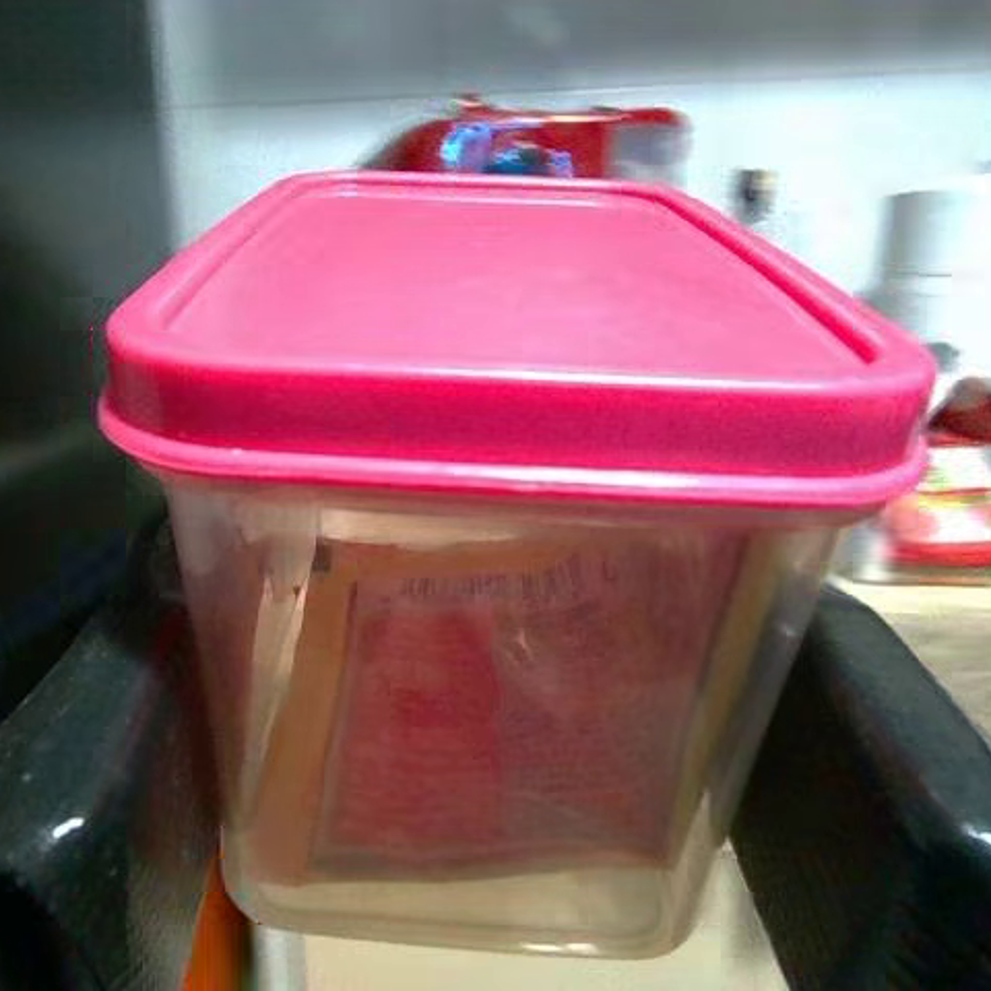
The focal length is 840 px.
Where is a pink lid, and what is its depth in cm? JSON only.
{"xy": [494, 335], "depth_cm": 6.3}
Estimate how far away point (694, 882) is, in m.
0.086
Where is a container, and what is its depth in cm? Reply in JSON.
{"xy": [517, 453], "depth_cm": 5.6}
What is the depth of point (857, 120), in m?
0.850
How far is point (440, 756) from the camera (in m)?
0.083
